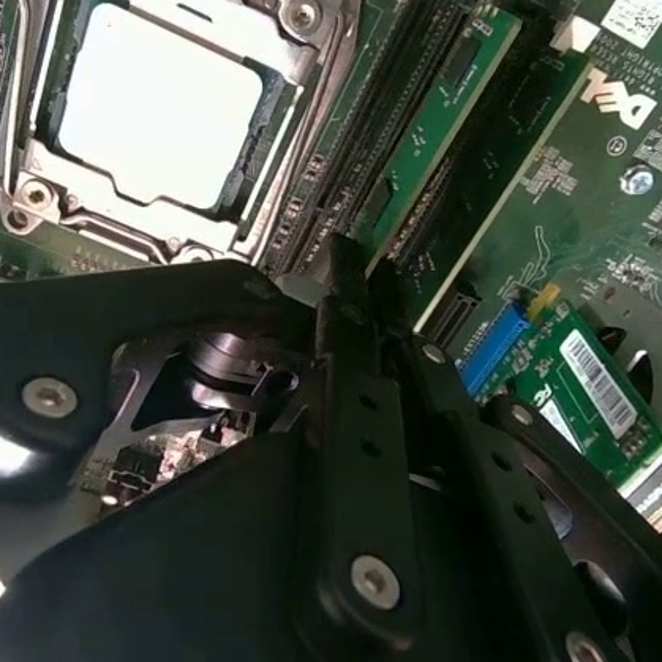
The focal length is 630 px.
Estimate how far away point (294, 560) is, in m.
0.071
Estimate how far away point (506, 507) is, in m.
0.084
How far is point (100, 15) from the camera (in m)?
0.144
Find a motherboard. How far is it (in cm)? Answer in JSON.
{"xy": [550, 119], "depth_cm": 12.7}
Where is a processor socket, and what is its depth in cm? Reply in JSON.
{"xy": [182, 63], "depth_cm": 14.8}
